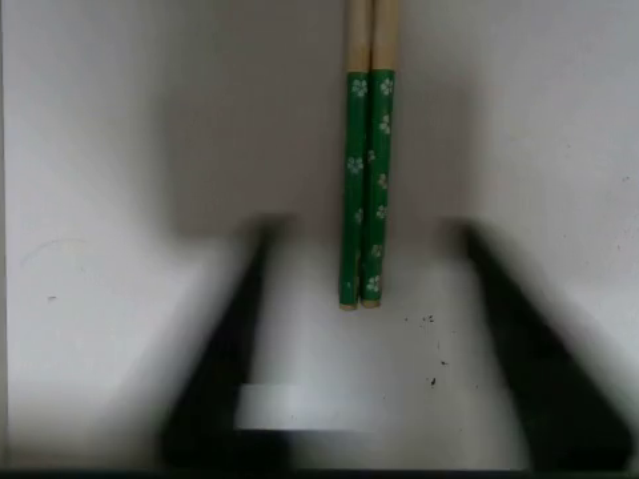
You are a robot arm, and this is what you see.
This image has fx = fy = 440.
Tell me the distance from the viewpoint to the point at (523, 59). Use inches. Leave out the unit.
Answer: 5.3
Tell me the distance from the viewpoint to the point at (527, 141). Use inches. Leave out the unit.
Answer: 5.5
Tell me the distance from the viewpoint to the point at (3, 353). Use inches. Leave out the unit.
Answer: 5.9
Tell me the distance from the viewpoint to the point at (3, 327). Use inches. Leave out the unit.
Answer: 5.8
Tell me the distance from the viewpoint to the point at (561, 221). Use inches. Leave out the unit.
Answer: 5.7
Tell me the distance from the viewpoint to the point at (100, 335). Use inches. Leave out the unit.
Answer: 6.0
